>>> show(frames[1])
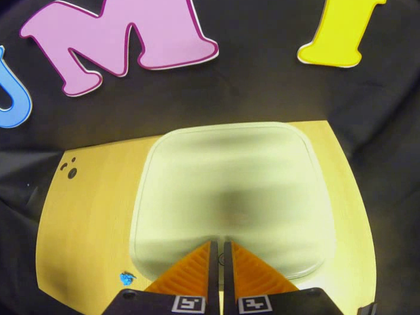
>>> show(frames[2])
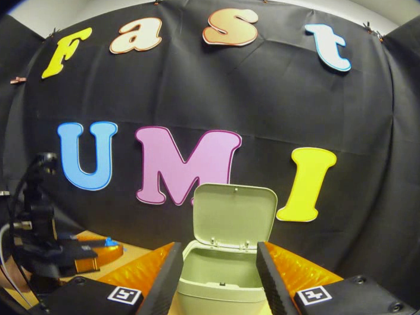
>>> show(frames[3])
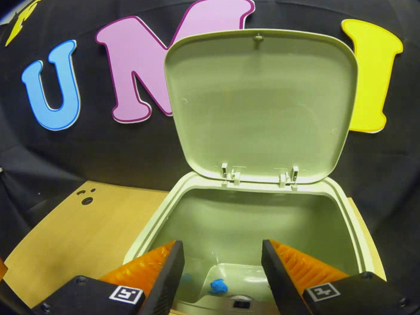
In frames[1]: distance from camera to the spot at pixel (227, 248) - 12 centimetres.
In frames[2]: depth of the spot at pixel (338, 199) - 56 centimetres.
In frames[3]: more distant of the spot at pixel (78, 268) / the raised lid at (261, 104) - The spot at pixel (78, 268).
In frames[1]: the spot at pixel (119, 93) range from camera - 37 centimetres.
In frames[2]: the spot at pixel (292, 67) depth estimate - 52 centimetres.
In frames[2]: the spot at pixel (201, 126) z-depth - 58 centimetres.
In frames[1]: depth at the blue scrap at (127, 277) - 37 centimetres.
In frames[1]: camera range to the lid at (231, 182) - 18 centimetres.
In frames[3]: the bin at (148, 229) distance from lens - 17 centimetres.
